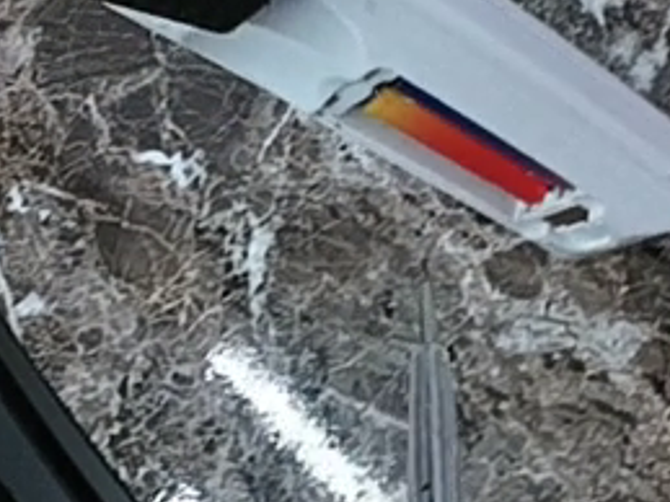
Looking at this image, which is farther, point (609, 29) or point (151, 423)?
point (151, 423)

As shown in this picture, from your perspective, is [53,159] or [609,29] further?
[53,159]

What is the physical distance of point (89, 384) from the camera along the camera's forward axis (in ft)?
0.922

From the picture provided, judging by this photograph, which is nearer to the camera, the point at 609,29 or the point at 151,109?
the point at 609,29

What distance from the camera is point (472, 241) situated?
236 mm

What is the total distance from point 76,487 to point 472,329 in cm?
14.1

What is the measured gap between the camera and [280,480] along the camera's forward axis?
0.803ft

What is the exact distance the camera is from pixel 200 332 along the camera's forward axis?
0.873ft

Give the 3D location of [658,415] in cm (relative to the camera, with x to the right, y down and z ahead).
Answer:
(7.9, 4.0, 20.5)

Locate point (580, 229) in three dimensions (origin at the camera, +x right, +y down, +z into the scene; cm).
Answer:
(5.4, -0.5, 18.9)

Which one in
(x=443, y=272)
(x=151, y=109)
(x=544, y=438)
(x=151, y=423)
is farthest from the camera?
(x=151, y=109)

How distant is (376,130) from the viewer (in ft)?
0.558

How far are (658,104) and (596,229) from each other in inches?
2.26

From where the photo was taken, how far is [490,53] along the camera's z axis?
14.2 centimetres

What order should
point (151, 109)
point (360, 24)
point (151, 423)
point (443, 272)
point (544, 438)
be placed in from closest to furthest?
point (360, 24) → point (544, 438) → point (443, 272) → point (151, 423) → point (151, 109)

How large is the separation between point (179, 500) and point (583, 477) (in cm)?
12.0

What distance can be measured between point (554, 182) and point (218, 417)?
13.1 centimetres

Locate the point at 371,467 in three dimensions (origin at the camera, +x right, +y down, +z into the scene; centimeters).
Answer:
(0.9, 5.8, 23.4)

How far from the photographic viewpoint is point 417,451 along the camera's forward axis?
119 millimetres

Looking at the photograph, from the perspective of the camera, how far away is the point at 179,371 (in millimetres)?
267

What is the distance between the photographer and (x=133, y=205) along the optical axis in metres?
0.288

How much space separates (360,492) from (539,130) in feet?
0.399

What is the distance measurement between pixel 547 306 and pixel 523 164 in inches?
2.49
